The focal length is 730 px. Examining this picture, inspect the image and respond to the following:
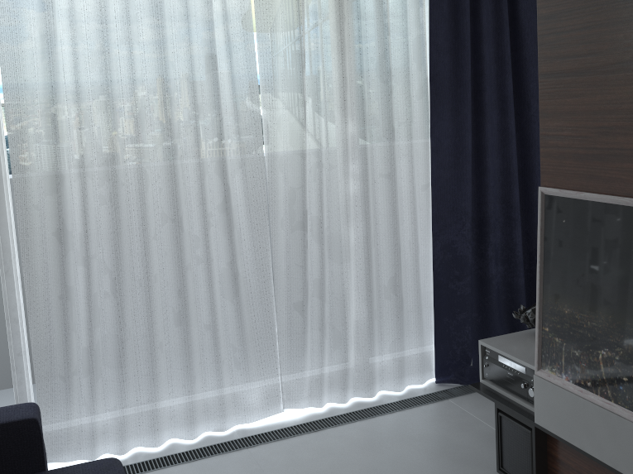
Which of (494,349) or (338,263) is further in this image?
(338,263)

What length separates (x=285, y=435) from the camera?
356 cm

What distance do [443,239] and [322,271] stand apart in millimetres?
717

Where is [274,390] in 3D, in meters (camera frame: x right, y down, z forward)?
(-0.21, 0.76, 3.67)

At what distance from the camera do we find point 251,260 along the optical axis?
11.6ft

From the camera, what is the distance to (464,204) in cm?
388

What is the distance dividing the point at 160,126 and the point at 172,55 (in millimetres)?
335

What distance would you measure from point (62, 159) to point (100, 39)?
0.54 metres

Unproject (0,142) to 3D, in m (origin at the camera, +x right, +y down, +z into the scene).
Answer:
(-1.36, -0.41, 3.14)

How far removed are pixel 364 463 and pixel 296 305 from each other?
32.5 inches

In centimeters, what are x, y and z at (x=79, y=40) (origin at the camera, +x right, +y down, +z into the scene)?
(-101, -84, 309)

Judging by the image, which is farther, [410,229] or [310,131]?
[410,229]

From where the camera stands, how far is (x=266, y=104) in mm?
3431

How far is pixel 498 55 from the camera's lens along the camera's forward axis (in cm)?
385

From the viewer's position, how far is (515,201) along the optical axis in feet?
13.1

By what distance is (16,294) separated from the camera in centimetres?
327

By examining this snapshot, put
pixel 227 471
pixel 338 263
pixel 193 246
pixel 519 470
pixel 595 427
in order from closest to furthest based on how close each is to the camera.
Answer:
pixel 595 427
pixel 519 470
pixel 227 471
pixel 193 246
pixel 338 263

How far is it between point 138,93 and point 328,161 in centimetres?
99

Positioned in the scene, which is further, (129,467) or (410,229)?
(410,229)

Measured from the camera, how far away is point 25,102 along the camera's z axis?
9.96 feet

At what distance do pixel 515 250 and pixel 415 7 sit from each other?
1424 mm

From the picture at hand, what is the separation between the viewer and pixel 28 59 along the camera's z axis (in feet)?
9.96

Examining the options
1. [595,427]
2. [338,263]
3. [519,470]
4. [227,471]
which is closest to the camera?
[595,427]
